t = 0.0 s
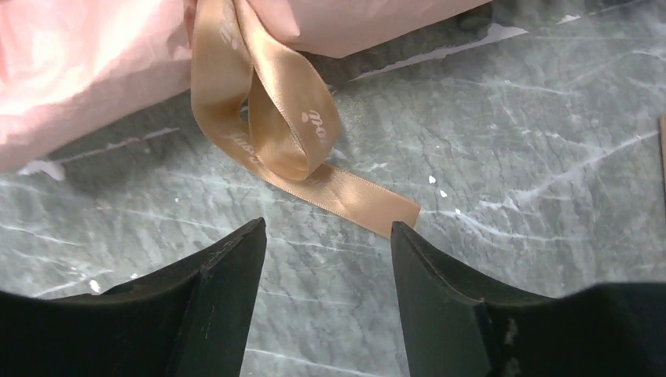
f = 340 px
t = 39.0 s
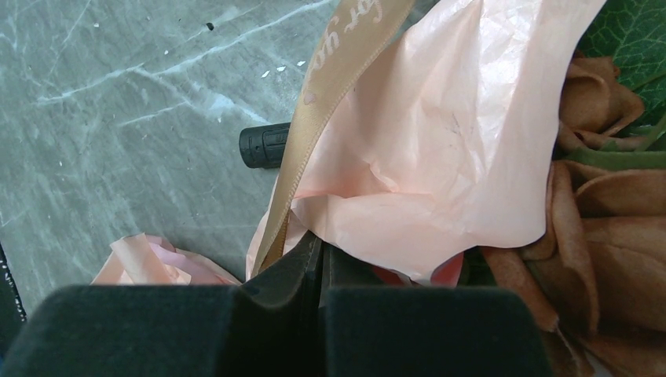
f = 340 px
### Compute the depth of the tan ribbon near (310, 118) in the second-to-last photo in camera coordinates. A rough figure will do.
about 15 centimeters

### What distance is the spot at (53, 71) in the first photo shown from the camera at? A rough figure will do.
about 14 centimeters

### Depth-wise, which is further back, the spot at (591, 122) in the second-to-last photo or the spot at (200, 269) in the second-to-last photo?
the spot at (591, 122) in the second-to-last photo

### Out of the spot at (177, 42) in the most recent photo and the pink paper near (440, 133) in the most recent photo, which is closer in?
the pink paper near (440, 133) in the most recent photo

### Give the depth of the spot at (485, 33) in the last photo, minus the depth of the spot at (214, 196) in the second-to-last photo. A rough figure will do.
-12 centimeters

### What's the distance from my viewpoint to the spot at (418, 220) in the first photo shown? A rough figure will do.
about 20 centimeters

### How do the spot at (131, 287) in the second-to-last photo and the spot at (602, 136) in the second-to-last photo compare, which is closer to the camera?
the spot at (131, 287) in the second-to-last photo

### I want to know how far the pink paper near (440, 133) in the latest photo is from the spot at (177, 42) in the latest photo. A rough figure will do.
about 15 centimeters

